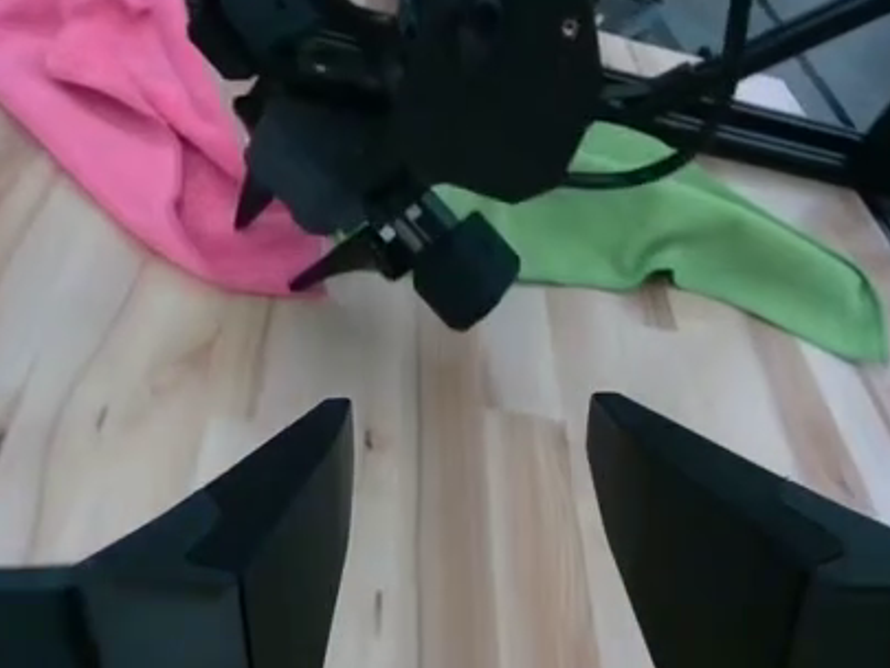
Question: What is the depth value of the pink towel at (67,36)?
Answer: 44.8 centimetres

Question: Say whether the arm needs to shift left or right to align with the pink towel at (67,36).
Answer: left

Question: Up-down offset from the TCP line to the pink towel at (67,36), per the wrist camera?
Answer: 6.2 centimetres up

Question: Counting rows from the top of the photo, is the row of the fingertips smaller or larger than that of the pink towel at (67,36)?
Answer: larger

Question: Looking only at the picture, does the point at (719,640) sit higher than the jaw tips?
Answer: no

